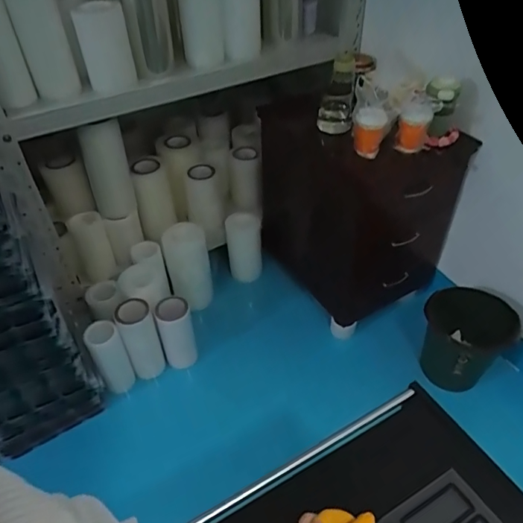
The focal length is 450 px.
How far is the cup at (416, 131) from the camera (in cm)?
124.1
